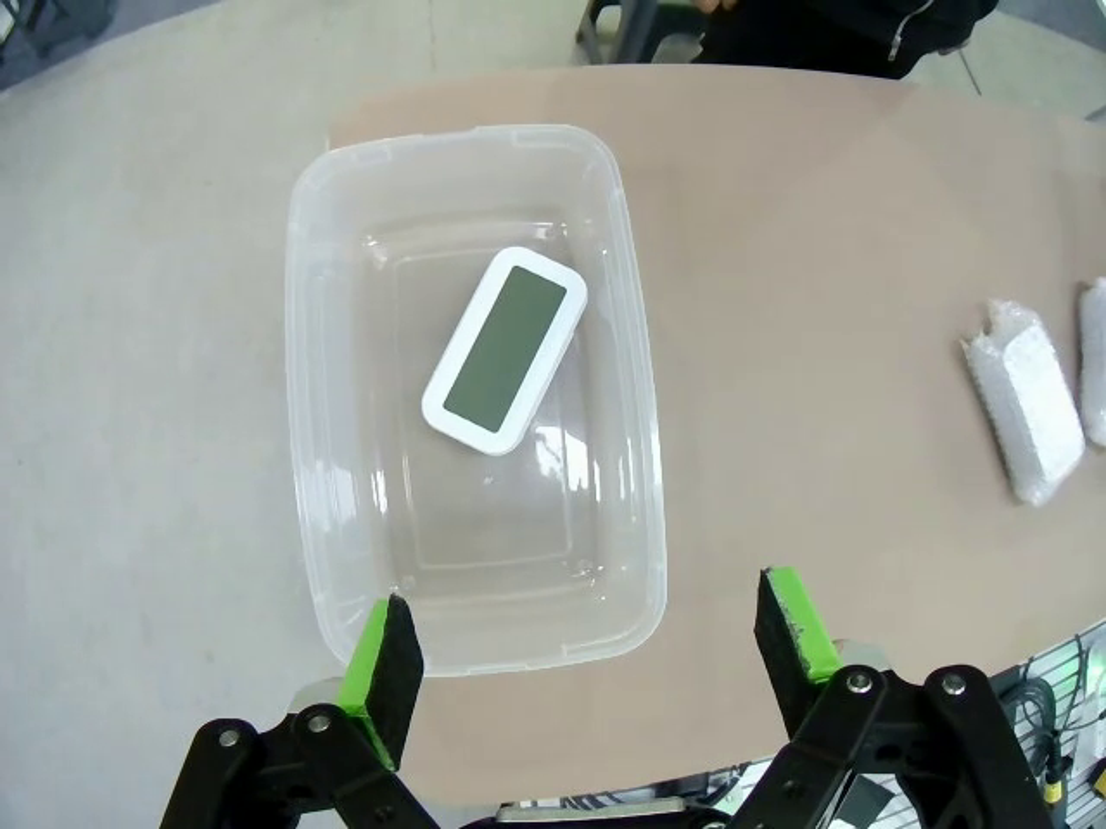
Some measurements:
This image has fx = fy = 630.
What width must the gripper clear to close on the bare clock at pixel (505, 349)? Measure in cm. 7.5 centimeters.
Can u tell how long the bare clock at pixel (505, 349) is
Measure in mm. 138 millimeters.
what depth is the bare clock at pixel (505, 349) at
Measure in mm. 415 millimeters.
